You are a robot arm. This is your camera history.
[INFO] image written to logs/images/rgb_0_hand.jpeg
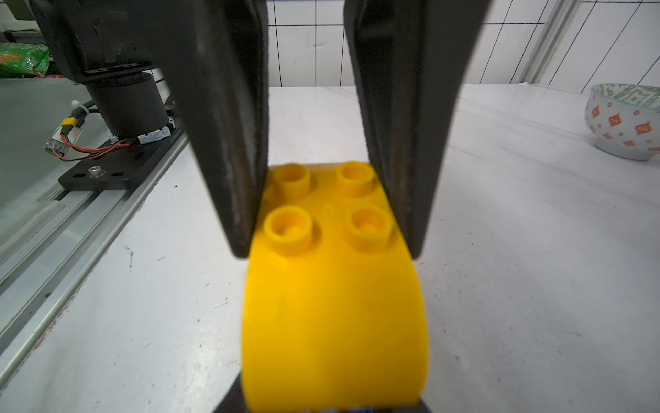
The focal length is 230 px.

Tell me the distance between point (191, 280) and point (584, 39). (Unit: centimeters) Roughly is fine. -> roughly 77 centimetres
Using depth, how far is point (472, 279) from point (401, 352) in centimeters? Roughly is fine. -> roughly 14 centimetres
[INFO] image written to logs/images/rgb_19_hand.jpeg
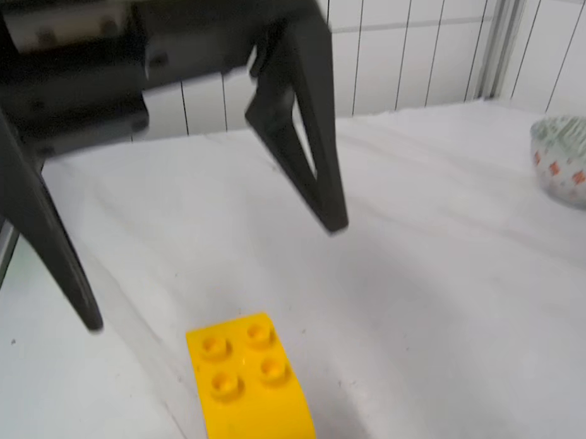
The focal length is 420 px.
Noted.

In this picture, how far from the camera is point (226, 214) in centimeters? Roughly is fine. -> roughly 41 centimetres
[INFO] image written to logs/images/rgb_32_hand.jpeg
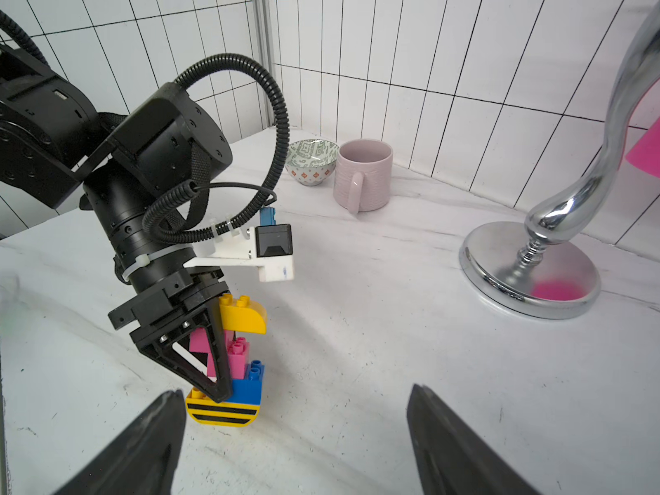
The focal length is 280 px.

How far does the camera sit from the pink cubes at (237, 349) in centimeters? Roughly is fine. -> roughly 23 centimetres
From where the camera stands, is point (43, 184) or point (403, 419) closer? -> point (43, 184)
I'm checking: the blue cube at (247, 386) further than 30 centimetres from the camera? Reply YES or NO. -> NO
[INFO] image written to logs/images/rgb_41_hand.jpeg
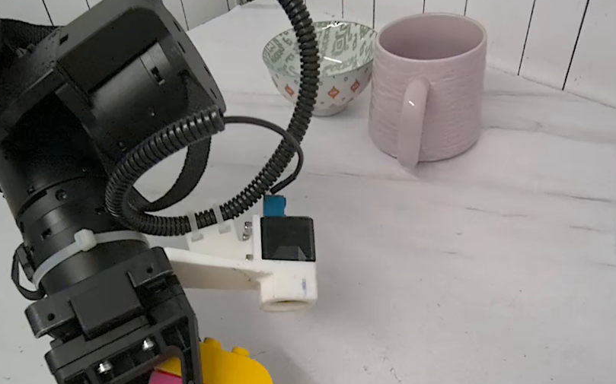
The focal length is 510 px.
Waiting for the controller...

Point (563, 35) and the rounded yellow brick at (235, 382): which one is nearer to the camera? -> the rounded yellow brick at (235, 382)
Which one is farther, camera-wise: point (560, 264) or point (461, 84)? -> point (461, 84)
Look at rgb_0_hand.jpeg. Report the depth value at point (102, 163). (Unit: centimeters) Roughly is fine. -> roughly 23 centimetres
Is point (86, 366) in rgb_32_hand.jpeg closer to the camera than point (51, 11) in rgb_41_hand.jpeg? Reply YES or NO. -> YES
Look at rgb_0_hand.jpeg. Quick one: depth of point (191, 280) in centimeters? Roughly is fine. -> roughly 15 centimetres
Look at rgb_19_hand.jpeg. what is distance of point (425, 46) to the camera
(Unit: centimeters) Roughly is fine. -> roughly 72 centimetres
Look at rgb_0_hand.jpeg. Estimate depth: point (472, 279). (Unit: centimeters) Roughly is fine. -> roughly 15 centimetres
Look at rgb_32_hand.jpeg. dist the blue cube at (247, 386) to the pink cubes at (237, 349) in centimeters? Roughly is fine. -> roughly 3 centimetres
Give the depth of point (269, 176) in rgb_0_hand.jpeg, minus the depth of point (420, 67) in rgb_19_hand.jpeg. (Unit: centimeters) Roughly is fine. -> -66 centimetres
